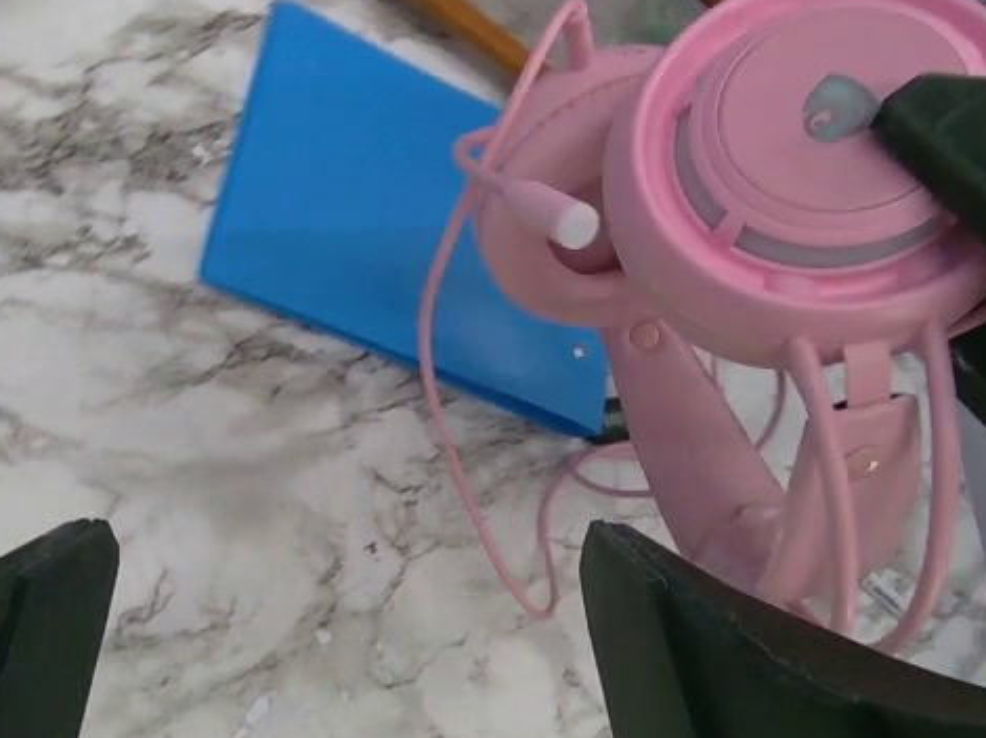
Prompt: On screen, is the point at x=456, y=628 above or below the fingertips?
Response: Below.

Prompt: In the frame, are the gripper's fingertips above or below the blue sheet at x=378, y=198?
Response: Below.

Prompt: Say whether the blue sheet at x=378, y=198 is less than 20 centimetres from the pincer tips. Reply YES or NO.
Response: NO.

